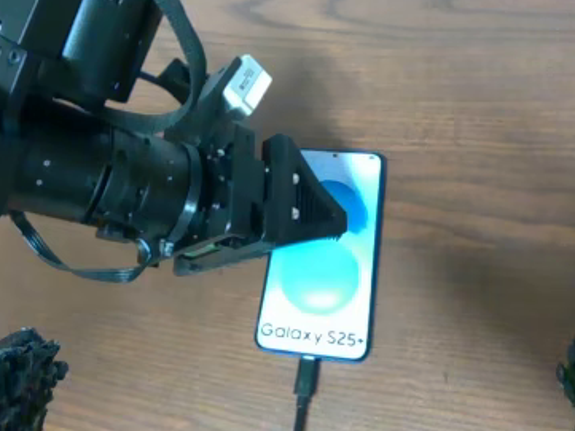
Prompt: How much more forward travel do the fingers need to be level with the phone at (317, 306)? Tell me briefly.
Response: The gripper's remaining advance to be level with the phone at (317, 306) is 8.4 in.

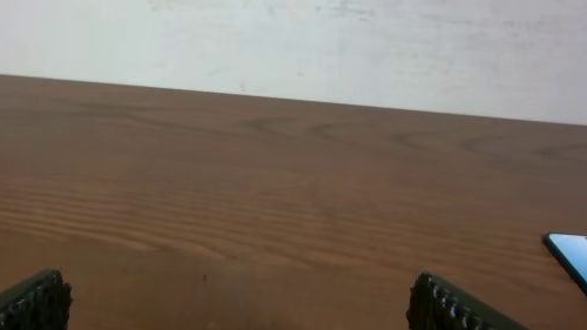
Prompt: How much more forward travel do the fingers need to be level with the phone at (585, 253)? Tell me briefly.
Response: The gripper's remaining advance to be level with the phone at (585, 253) is 7.7 in.

